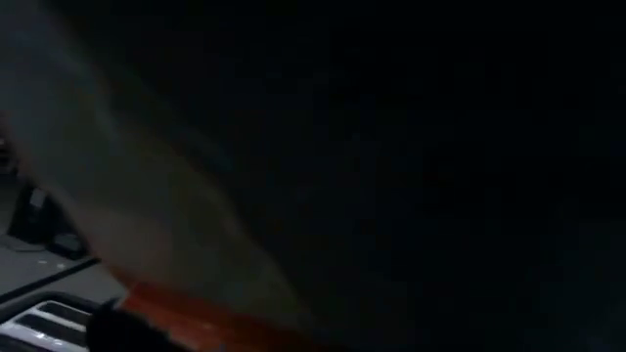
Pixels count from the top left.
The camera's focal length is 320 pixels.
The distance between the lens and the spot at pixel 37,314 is 55.8 centimetres.
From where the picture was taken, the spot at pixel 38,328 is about 53.3 centimetres away.
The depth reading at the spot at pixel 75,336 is 54.1 centimetres.
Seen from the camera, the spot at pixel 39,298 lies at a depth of 59.4 centimetres.
